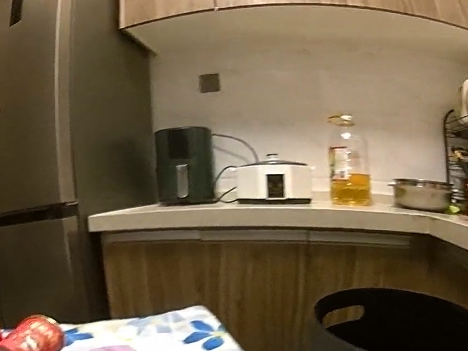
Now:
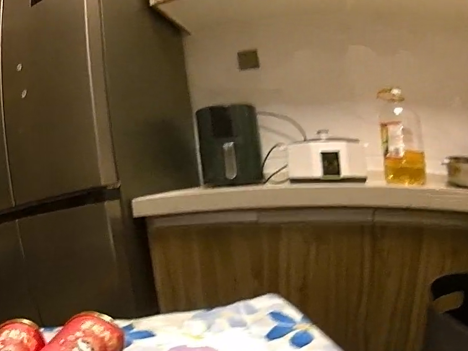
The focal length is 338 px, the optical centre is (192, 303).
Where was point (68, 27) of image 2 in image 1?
[40, 51]
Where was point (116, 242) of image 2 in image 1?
[72, 255]
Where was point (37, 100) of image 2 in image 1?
[8, 118]
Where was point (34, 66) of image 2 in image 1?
[7, 85]
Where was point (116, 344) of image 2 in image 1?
[57, 341]
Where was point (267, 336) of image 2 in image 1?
[184, 340]
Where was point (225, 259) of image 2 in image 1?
[170, 273]
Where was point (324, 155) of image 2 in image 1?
[269, 178]
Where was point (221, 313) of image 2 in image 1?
[151, 320]
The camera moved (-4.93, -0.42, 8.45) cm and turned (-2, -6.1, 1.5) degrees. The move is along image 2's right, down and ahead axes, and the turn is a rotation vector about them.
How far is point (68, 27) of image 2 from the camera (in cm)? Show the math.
Same point in image 1: (40, 51)
Lens distortion: too large to triangulate
Estimated depth ≈ 64.1 cm
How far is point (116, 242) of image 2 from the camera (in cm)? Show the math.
Same point in image 1: (72, 255)
Lens distortion: too large to triangulate
Estimated depth ≈ 85.5 cm
